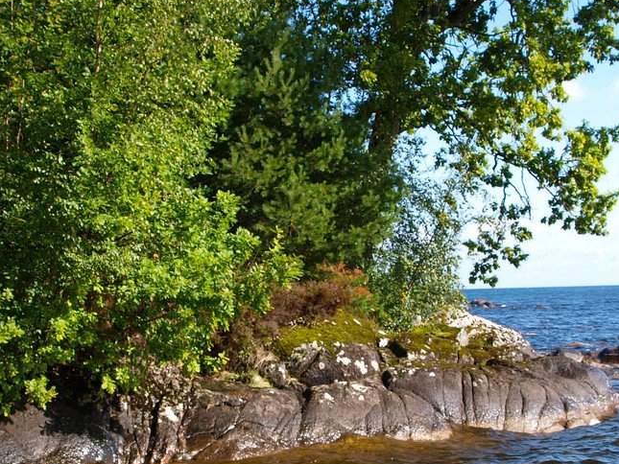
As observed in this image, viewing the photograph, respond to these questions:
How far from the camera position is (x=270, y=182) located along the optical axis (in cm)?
2152

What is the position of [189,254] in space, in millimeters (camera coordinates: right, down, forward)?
(-2539, 515, 17846)

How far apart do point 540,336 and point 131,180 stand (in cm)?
5131

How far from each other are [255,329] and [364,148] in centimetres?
648

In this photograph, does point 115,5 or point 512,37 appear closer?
point 115,5

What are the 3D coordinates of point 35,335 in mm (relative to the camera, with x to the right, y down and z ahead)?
(-5483, 2097, 16781)

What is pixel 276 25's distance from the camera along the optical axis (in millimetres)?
23542

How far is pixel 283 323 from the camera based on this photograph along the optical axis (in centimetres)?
2270

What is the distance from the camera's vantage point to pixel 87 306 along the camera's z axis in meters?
17.9

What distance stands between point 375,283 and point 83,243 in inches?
422

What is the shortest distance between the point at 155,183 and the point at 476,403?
38.9 ft

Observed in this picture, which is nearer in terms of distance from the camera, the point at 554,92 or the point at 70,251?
the point at 70,251

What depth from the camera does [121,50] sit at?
1844 centimetres

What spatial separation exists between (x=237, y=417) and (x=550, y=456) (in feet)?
26.2

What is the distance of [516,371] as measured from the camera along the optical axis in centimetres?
2568

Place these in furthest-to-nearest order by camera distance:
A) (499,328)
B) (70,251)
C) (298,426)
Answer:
(499,328) > (298,426) > (70,251)

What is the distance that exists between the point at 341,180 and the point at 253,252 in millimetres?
3958

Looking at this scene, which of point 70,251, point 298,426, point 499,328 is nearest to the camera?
point 70,251

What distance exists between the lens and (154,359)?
1819 centimetres

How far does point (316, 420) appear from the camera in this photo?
20820 mm

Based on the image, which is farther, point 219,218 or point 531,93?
point 531,93

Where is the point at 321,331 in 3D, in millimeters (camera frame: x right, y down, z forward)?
(318, 2804, 23239)

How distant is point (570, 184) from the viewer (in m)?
23.8
